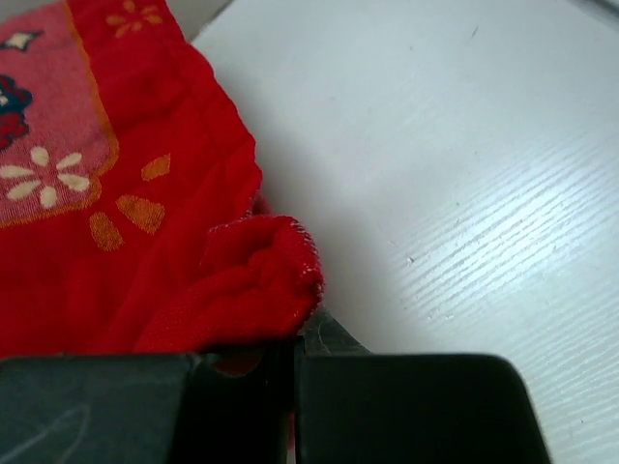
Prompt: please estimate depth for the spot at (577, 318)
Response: 19.2 cm

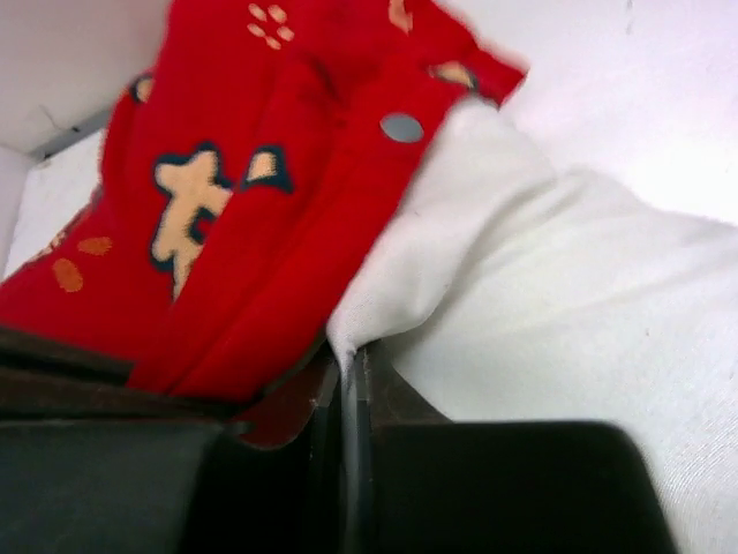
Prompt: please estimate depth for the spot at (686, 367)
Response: 16.6 cm

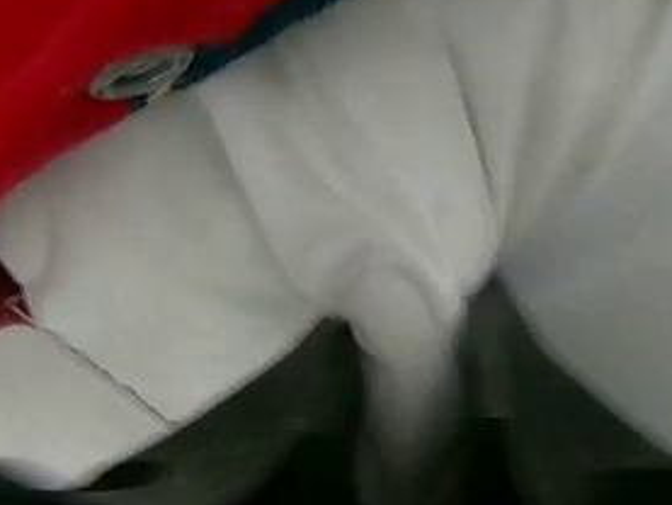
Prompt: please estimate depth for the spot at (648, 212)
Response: 16.1 cm

